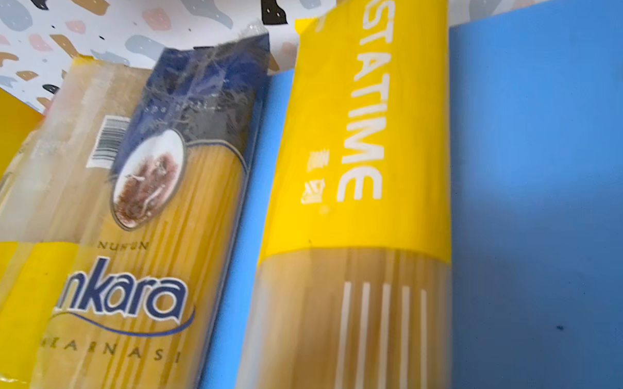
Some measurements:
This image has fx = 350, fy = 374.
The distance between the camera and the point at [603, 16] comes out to 141 millimetres.
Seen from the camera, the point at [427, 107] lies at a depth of 135 millimetres.
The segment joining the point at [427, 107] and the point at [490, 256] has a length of 58 millimetres.
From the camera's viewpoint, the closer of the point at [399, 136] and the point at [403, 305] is the point at [403, 305].
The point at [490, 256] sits 120 millimetres from the camera.
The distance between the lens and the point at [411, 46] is 151 millimetres.
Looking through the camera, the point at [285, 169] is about 150 millimetres away.
